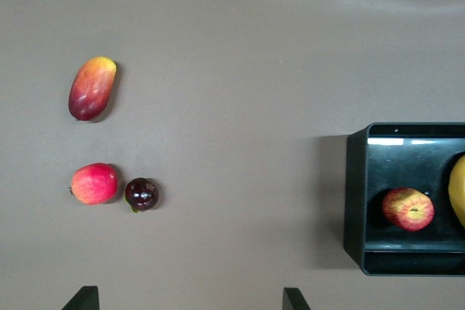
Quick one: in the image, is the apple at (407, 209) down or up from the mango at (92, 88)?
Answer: Down.
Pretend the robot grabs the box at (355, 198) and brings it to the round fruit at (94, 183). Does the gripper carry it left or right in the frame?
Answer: Left.
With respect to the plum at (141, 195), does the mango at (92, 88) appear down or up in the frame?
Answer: Up.
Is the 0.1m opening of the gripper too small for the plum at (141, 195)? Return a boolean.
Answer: False
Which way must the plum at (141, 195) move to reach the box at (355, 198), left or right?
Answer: Right.
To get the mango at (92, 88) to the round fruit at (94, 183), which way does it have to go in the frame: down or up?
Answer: Down.
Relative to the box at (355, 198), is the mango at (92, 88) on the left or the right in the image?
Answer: Left.
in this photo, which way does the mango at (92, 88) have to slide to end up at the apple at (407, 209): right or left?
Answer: Right.
